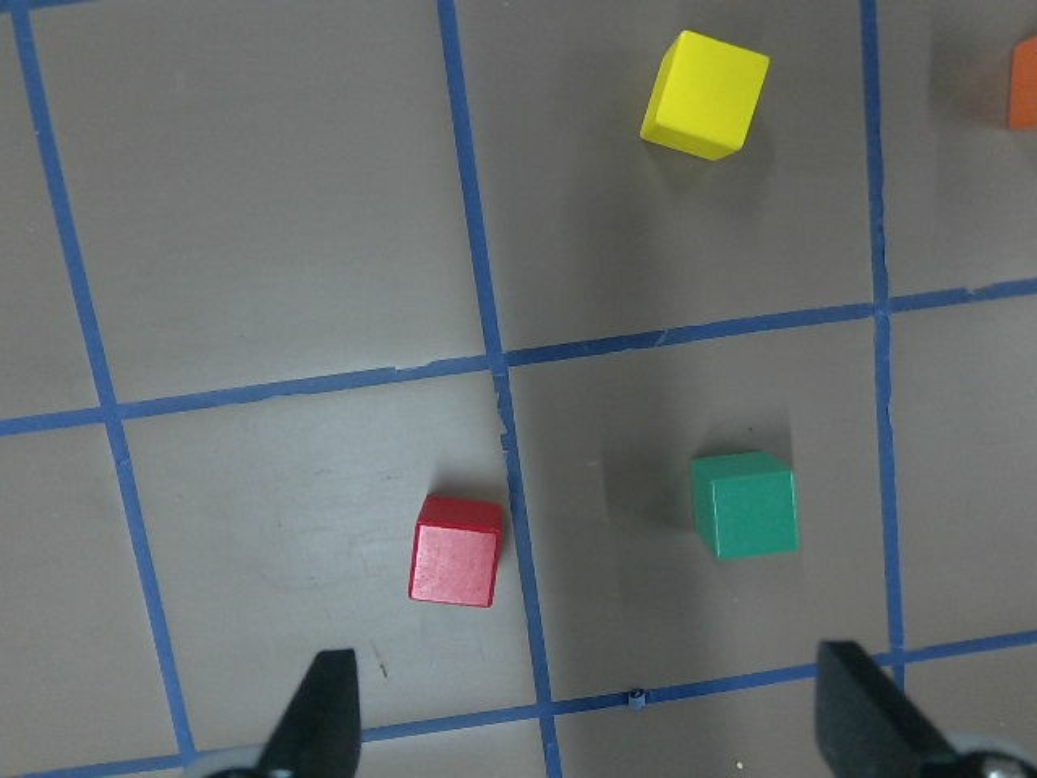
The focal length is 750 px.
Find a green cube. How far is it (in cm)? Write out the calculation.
Location: (742, 493)
Edges: (739, 455), (750, 555)
Span in pixels = sqrt((750 - 739)^2 + (555 - 455)^2) = 101 px
True span ≈ 6.0 cm
Distance from the camera = focal length * true span / span in pixels = 750 * 6.0 / 101 = 44.6 cm
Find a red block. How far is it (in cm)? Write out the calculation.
Location: (456, 558)
Edges: (448, 604), (463, 500)
Span in pixels = sqrt((463 - 448)^2 + (604 - 500)^2) = 105 px
True span ≈ 6.4 cm
Distance from the camera = focal length * true span / span in pixels = 750 * 6.4 / 105 = 45.7 cm
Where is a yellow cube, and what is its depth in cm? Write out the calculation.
Location: (710, 80)
Edges: (655, 81), (752, 112)
Span in pixels = sqrt((752 - 655)^2 + (112 - 81)^2) = 102 px
True span ≈ 5.4 cm
Distance from the camera = focal length * true span / span in pixels = 750 * 5.4 / 102 = 39.7 cm
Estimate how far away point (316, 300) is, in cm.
45.3
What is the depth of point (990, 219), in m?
0.46
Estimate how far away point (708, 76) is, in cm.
39.0
